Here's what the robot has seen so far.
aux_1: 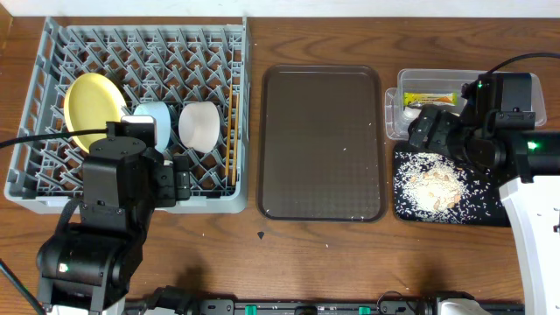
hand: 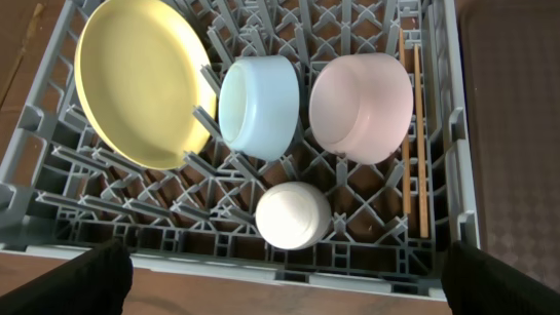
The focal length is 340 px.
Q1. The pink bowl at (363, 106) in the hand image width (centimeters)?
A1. About 10.6 cm

